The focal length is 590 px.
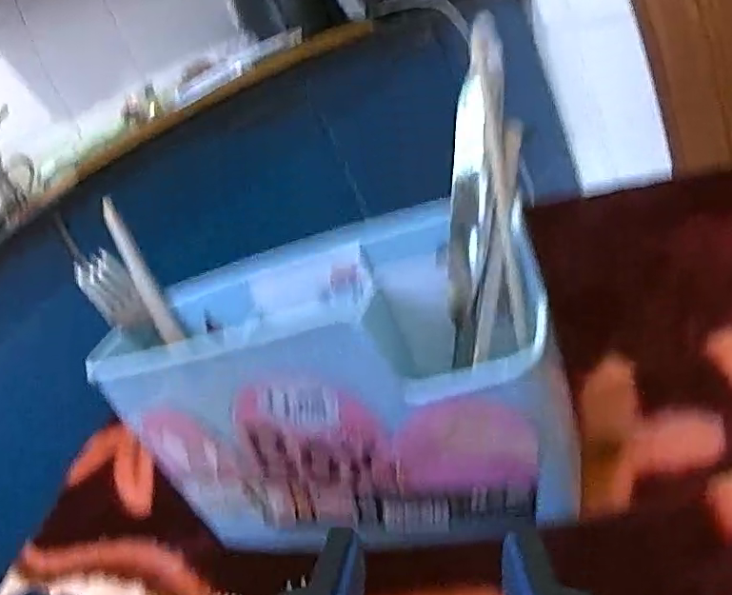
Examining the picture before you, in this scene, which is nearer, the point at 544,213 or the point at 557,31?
the point at 544,213

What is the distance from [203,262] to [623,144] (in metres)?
1.156

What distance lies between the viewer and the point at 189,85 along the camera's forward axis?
1.058m

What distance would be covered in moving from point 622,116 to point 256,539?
4.848 feet

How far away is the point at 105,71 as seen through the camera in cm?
119.0

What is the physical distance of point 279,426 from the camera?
8.27 inches

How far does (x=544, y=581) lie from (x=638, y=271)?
0.281 metres

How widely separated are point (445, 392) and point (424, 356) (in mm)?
65

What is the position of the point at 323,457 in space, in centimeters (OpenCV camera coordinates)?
(-1.7, 5.9, 21.2)

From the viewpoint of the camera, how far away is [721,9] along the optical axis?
0.993 meters

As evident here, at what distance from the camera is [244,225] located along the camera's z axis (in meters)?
0.903

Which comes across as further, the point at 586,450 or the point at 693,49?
the point at 693,49

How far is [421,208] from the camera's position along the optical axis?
1167 millimetres

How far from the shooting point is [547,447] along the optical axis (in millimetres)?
194

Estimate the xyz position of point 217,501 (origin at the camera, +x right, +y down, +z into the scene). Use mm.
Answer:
(-71, 93, 255)

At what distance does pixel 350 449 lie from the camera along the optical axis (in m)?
0.206

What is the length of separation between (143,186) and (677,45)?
1.129 meters

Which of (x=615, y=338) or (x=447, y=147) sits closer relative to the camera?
(x=615, y=338)

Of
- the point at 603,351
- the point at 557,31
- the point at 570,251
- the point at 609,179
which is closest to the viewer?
the point at 603,351

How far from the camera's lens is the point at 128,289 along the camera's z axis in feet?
0.896

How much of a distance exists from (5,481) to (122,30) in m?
1.035

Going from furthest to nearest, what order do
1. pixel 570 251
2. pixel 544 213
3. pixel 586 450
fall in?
pixel 544 213 → pixel 570 251 → pixel 586 450

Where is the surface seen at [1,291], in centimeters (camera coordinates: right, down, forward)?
(-47.6, -2.7, 65.7)
